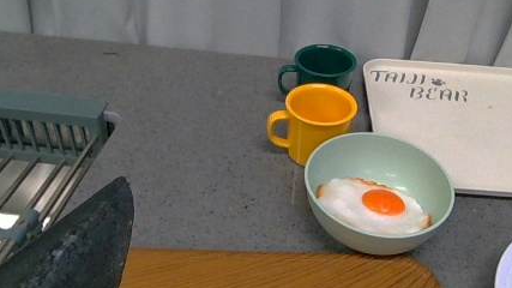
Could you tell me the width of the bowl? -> 13.1cm.
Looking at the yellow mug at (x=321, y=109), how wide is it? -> 8.9cm.
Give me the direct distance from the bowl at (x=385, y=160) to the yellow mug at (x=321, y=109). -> 9.3cm.
